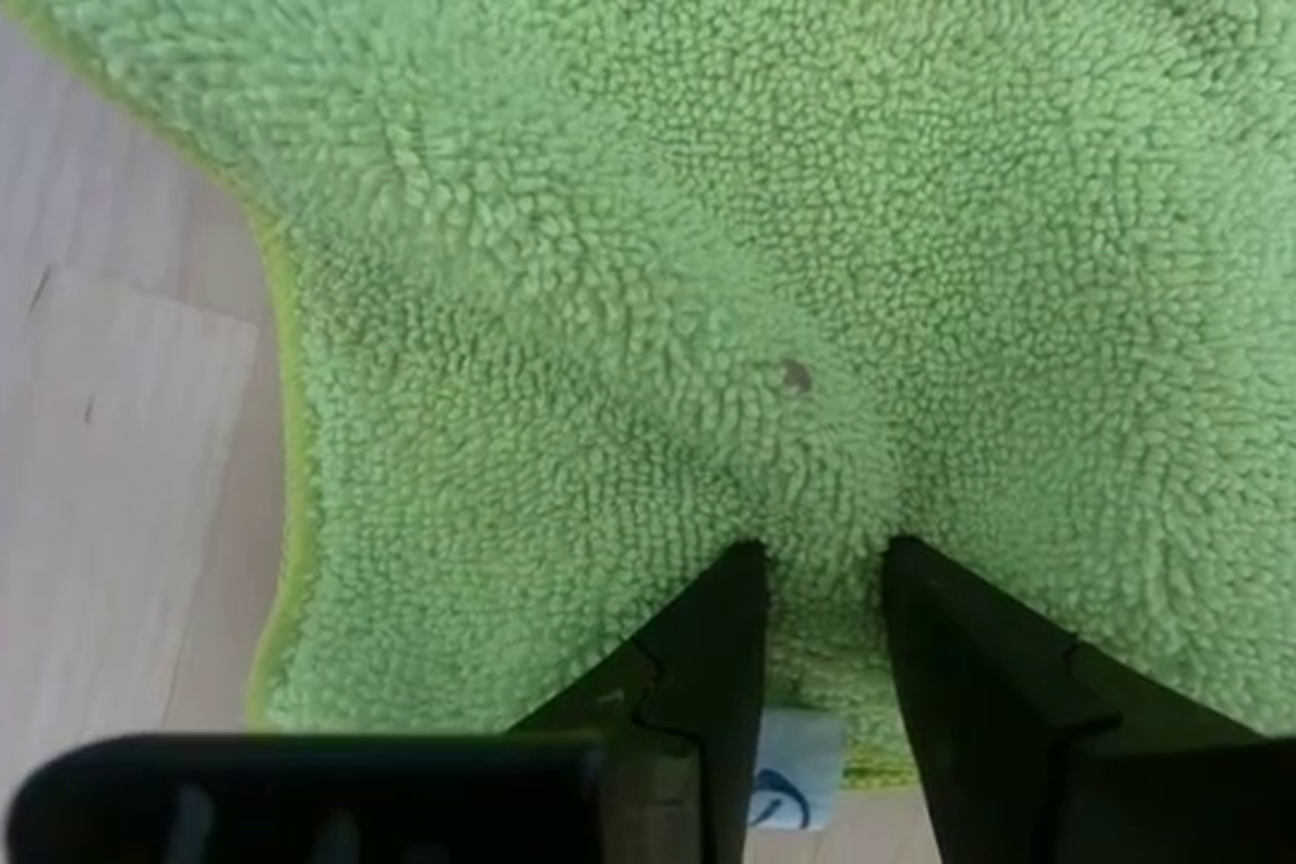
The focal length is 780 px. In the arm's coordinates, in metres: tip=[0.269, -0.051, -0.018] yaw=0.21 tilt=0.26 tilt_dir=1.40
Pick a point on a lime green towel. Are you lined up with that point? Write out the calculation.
Lime green towel: pixel (814, 490)
Going straight down, the gripper lands at: (815, 576)
Offset right in the image ≈ -0.001 m
Offset up in the image ≈ 0.013 m
Image right, in the arm's axes = (cos(yaw), sin(yaw)) = (cos(0.21), sin(0.21)) = (0.978, 0.208)
Image up, in the arm's axes = (-sin(yaw), cos(yaw)) = (-0.208, 0.978)
Move = offset right · image right + offset up · image up = -0.001 · (0.978, 0.208) + 0.013 · (-0.208, 0.978) = (-0.004, 0.013) m
New position = tip + move = (0.269, -0.051) + (-0.004, 0.013) = (0.265, -0.038) m
Length of the move = √((-0.004)² + 0.013²) = 0.014 m
Lined up (within 0.02 m)? 0.014 < 0.02, so yes
